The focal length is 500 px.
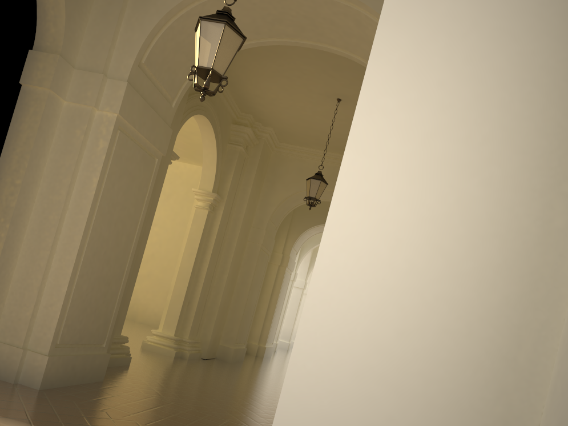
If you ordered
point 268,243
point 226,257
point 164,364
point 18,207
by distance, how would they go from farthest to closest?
point 268,243 > point 226,257 > point 164,364 > point 18,207

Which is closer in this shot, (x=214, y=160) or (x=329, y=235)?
(x=329, y=235)

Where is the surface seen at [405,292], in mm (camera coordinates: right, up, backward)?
(274, -176, -1110)

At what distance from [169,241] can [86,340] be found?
1347 centimetres

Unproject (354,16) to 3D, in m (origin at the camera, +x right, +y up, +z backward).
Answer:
(0.89, 2.44, -6.78)

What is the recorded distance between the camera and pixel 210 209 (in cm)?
1302

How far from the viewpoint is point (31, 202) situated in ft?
20.9

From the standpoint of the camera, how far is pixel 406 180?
1176 millimetres

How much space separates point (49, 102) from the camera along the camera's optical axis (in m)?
6.45

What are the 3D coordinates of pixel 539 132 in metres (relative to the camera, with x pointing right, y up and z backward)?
(0.57, 0.17, -1.15)

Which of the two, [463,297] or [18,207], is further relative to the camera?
[18,207]

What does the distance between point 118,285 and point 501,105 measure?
6.95m

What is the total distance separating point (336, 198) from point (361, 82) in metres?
9.83

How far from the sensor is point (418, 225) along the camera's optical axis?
1.14 m

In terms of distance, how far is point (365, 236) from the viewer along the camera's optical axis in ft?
3.80

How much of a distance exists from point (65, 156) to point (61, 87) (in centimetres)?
84

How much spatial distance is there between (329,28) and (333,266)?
6.73 m

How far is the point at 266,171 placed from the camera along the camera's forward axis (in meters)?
15.2

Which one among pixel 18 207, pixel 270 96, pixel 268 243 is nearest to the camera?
pixel 18 207

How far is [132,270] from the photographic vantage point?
9.22 metres

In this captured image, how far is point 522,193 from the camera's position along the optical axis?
3.68ft

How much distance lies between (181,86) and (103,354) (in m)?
4.21

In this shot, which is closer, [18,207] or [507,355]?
[507,355]
